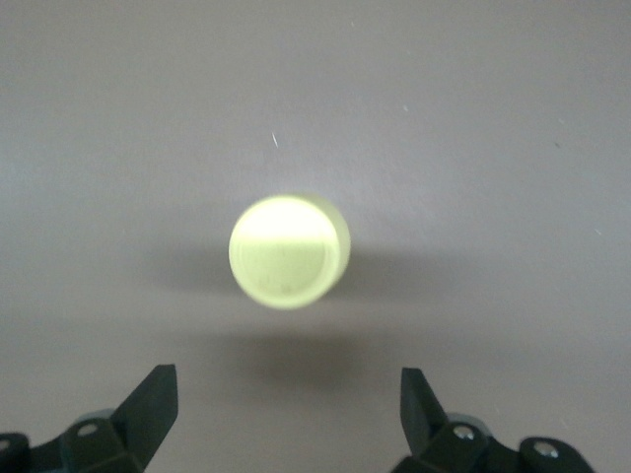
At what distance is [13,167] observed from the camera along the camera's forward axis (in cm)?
27.7

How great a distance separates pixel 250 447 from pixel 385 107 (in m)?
0.264

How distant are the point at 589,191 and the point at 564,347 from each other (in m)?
0.112

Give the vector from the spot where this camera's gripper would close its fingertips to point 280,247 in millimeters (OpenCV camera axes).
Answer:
(-8, -55, 25)

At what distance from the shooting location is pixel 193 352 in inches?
10.87

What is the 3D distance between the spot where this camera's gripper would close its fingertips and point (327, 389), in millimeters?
122

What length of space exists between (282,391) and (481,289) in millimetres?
160

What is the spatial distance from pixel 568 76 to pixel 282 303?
0.832 ft

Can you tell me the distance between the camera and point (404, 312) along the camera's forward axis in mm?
271

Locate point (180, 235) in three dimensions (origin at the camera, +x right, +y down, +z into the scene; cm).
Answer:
(-9.9, -0.2, 27.5)

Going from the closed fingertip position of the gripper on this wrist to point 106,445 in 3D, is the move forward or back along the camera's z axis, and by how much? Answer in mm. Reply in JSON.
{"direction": "back", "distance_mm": 64}

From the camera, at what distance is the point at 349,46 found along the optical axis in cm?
26.9

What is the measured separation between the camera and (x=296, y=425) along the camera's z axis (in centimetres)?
27.5

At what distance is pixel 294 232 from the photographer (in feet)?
0.617

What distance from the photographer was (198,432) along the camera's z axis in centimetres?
27.7

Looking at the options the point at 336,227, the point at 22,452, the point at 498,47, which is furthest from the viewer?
the point at 498,47

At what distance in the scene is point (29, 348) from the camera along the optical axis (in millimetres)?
280

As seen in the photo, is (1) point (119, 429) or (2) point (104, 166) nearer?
(1) point (119, 429)

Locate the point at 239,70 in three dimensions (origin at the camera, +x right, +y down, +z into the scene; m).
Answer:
(-0.056, -0.120, 0.271)

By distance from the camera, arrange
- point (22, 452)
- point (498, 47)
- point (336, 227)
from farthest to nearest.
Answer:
1. point (498, 47)
2. point (336, 227)
3. point (22, 452)

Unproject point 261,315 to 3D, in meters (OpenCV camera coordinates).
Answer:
(-0.040, 0.056, 0.274)

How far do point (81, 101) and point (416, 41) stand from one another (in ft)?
0.804

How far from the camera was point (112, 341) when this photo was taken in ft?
0.911

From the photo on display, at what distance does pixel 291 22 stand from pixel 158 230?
6.96 inches

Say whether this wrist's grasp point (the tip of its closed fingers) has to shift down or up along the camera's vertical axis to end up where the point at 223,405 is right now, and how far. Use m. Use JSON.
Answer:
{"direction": "down", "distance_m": 0.062}

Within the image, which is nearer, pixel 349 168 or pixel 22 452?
pixel 22 452

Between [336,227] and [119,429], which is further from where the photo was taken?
[336,227]
